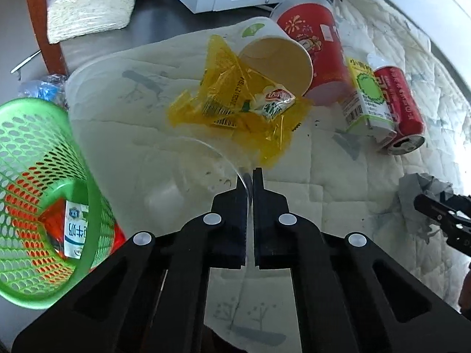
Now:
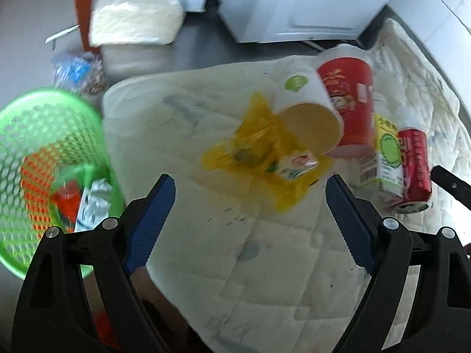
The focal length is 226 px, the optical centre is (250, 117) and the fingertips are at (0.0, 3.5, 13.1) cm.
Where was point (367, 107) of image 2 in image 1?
[334, 45]
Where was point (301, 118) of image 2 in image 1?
[265, 55]
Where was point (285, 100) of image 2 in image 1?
[245, 42]
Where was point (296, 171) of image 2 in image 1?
[272, 105]
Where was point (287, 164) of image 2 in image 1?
[261, 101]
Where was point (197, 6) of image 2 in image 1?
out of view
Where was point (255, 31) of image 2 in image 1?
out of view
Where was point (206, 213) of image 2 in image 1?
[185, 182]
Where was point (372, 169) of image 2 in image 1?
[356, 107]
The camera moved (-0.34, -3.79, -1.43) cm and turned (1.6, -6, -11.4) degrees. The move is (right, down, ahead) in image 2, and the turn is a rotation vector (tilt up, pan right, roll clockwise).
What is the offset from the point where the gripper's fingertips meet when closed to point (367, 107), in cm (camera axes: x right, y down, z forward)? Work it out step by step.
In image 1: (334, 45)
Lens distortion: too large to triangulate
Depth by eye ~ 22.3 cm
Right of the camera ~ 12.7 cm
Down from the camera ~ -1.1 cm
Offset = (right, down, depth) - fingertips = (12.7, -1.1, 22.3) - (0.0, 3.5, 13.1) = (12.7, -4.6, 9.2) cm
Is that point where the fingertips would close? no
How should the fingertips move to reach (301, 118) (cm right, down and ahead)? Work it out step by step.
In image 1: (265, 55)
Lens distortion: small
With the camera's turn undone = (265, 55) rotated by (-1.6, 6, 11.4) degrees = (300, 67)
Parallax in y = 67 - 118 = -51 px
Pixels from centre = 67 - 117 = -50 px
Depth = (focal length * move down - pixels from centre * move ahead) / parallax = (226 * (-3.79) - (-50) * (-1.43)) / (-51) = (-856.54 - 71.5) / (-51) = -928.04 / (-51) = 18.2 cm
Right of the camera = (x - centre x) * depth / focal length = (301 - 250) * 18.2 / 226 = 4.1 cm
Down from the camera = (y - centre y) * depth / focal length = (118 - 117) * 18.2 / 226 = 0.1 cm
Offset = (right, down, depth) - fingertips = (4.1, 0.1, 18.2) - (0.0, 3.5, 13.1) = (4.1, -3.4, 5.1) cm
Is that point where the fingertips would close? no
